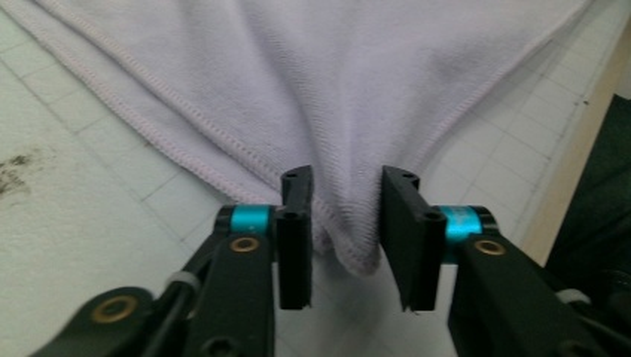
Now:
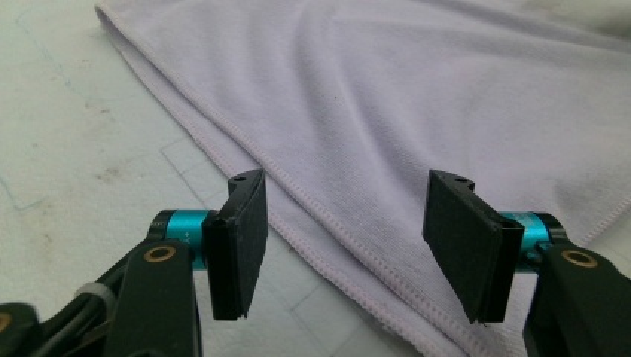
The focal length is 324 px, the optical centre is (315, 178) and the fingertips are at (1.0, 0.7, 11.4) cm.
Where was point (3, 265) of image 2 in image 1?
out of view
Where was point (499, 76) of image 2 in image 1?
out of view
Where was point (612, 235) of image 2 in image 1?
[488, 107]
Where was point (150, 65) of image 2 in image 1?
out of view
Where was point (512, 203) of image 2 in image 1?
[390, 81]
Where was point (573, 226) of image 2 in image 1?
[448, 98]
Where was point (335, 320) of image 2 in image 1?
[191, 206]
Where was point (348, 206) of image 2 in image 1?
[208, 91]
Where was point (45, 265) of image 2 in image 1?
out of view
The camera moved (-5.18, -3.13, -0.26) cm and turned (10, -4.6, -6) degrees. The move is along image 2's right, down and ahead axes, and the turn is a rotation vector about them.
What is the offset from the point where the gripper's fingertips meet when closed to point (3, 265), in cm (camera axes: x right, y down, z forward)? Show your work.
In image 1: out of view, so can't triangulate
Depth ≈ 13.9 cm
Right of the camera = (x − centre x) × depth / focal length = (3 − 315) × 13.9 / 324 = -13.4 cm
Down from the camera = (y − centre y) × depth / focal length = (265 − 178) × 13.9 / 324 = 3.7 cm
From the fingertips = (right, down, depth) − fingertips = (-13.4, 3.7, 13.9) − (1.0, 0.7, 11.4) = (-14.4, 3.0, 2.5) cm
Between the fingers? no
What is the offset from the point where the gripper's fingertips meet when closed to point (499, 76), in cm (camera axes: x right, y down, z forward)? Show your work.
In image 1: out of view, so can't triangulate
Depth ≈ 25.6 cm
Right of the camera ≈ 14.6 cm
Down from the camera ≈ -8.2 cm
From the fingertips = (right, down, depth) − fingertips = (14.6, -8.2, 25.6) − (1.0, 0.7, 11.4) = (13.6, -8.9, 14.2) cm
Between the fingers? no
